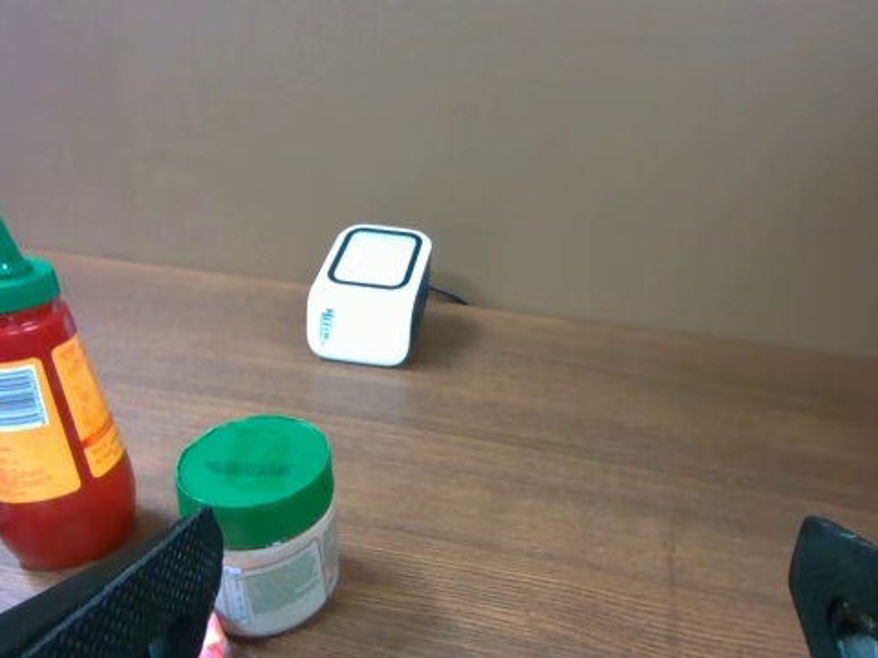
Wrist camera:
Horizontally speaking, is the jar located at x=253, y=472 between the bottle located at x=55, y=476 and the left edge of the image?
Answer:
No
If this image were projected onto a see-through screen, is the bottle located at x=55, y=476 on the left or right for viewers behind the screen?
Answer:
Right
